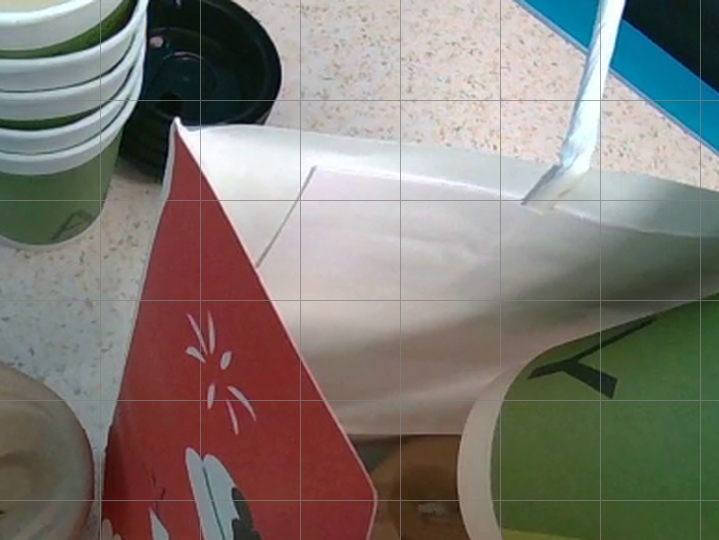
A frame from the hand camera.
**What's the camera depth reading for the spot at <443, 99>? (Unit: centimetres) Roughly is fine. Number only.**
47

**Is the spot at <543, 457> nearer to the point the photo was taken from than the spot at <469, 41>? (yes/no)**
Yes

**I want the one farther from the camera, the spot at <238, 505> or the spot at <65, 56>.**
spot at <65, 56>

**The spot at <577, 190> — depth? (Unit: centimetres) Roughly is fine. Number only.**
12

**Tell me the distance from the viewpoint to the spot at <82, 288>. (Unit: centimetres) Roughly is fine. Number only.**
34

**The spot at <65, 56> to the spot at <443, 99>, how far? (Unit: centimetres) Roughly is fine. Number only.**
30

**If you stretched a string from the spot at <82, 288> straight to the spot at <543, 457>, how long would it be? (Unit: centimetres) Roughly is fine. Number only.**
26

